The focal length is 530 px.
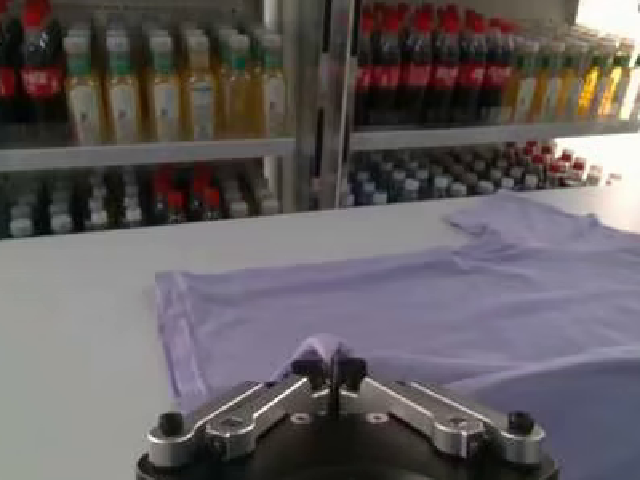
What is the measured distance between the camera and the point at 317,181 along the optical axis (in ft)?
3.508

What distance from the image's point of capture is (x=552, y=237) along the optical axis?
1.993ft

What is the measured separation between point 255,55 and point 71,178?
0.523m

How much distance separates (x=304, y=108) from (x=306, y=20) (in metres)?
0.164

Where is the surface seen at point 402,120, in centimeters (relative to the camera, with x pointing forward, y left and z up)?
(120.9, -18.5, 27.0)

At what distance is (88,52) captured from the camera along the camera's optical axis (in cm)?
92.8

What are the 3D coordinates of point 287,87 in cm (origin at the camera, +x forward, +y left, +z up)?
(107.0, 6.8, 31.0)

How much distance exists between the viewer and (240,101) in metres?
1.058

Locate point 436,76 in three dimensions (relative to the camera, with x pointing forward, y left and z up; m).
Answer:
(1.182, -0.256, 0.363)

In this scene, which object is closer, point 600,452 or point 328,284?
point 600,452

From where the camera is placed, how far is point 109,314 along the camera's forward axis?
419mm

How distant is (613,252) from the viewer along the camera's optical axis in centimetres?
58.6

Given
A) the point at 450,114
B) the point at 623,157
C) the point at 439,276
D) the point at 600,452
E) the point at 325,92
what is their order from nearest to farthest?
the point at 600,452 < the point at 439,276 < the point at 325,92 < the point at 450,114 < the point at 623,157

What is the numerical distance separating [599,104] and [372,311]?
3.934ft

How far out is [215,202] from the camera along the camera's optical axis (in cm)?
110.6

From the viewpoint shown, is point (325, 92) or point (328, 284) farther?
point (325, 92)

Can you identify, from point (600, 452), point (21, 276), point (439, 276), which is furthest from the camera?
point (439, 276)

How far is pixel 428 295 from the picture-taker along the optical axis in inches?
18.99

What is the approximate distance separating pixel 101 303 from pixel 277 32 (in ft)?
2.606

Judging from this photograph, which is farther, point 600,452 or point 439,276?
point 439,276

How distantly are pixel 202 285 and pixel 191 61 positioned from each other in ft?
2.192

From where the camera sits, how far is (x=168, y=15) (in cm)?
115.3

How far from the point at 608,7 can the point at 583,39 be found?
34.0 cm
